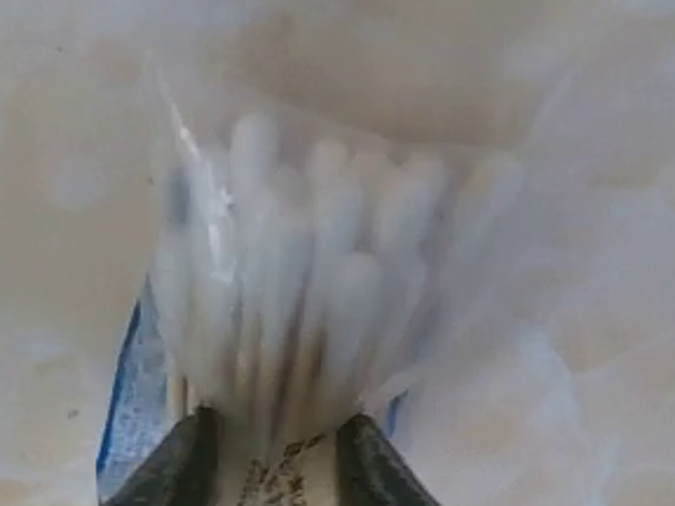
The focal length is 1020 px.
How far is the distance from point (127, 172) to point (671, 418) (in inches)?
3.76

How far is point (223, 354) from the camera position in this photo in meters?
0.142

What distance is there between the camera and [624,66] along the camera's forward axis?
0.138 metres

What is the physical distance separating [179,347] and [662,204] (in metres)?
0.072

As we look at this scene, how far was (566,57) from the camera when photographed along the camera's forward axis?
5.36 inches

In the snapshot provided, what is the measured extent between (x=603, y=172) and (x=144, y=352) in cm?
7.1

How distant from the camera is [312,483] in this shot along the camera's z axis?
0.500 ft

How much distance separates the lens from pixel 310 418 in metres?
0.146

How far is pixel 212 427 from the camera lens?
14.1cm

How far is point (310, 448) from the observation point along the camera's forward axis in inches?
5.86

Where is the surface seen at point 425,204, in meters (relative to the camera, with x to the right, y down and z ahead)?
(0.012, -0.006, 0.136)

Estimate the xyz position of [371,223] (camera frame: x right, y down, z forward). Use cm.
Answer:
(0.4, -0.4, 13.6)

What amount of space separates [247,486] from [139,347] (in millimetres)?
27

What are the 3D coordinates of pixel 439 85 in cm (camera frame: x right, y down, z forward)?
(1.3, -2.2, 13.5)

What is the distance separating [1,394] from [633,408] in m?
0.099

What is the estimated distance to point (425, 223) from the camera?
13.8cm

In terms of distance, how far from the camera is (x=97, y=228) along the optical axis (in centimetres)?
13.8
